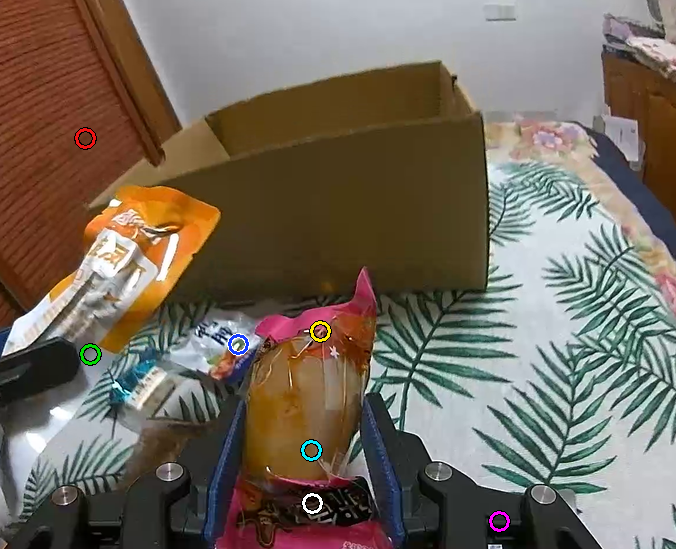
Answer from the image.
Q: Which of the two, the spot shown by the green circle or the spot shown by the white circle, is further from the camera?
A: the spot shown by the green circle
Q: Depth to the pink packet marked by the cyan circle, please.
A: 0.092 metres
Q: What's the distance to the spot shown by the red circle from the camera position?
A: 0.829 metres
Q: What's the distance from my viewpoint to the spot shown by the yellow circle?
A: 0.111 metres
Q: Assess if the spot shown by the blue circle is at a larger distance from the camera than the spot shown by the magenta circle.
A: yes
